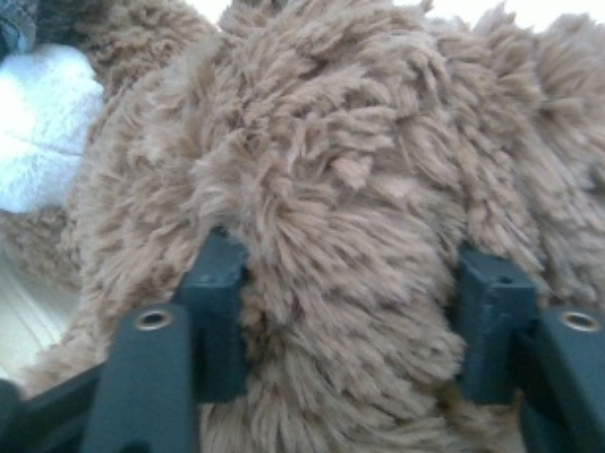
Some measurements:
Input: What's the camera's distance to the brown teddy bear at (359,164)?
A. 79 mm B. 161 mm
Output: A.
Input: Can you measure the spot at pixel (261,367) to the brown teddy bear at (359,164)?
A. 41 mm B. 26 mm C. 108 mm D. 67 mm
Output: A.
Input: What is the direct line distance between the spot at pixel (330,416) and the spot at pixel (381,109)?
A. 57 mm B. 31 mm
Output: A.
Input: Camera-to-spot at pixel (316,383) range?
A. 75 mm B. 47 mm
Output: A.
